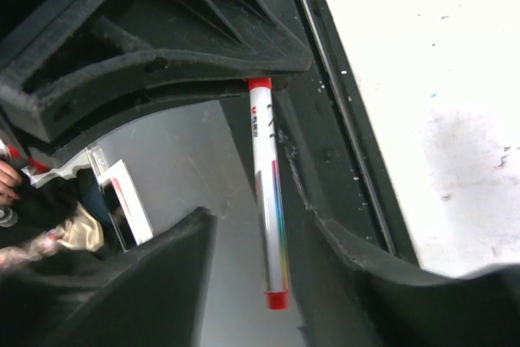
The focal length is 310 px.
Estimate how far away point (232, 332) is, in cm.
49.1
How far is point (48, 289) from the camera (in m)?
0.040
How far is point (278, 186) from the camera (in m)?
0.141
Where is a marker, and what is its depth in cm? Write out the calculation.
Pixel: (260, 84)
Endpoints: (257, 195), (280, 192)
Size in pixels = sqrt((280 - 257)^2 + (195 - 192)^2) = 23 px
Real size: about 1.1 cm
Distance = focal length * real size / size in pixels = 310 * 1.1 / 23 = 14.8 cm
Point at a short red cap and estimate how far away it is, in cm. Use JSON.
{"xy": [277, 298], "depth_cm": 13.1}
